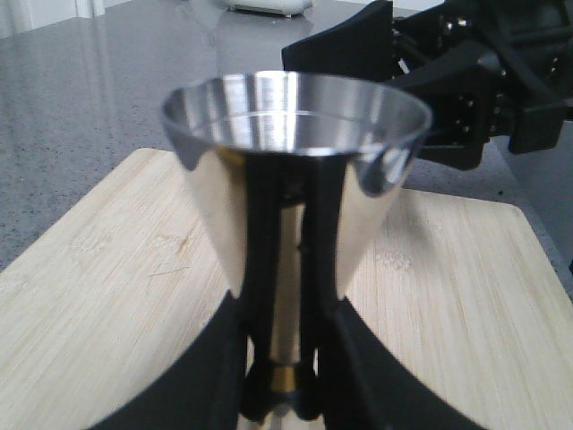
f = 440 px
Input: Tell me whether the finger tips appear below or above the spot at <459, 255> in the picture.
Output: below
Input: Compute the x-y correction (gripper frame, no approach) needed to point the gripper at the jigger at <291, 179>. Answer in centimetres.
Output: 0.0 to the right, then 5.2 up
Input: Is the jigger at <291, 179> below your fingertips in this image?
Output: no
